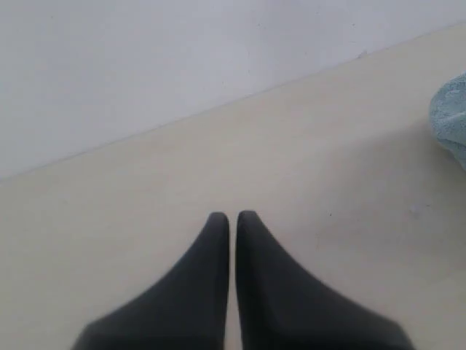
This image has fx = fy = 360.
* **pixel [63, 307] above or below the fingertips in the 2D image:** Below.
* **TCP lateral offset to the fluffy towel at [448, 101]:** Right: 23.4 cm.
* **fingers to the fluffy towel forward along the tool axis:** 28.9 cm.
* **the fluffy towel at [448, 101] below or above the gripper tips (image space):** Above.
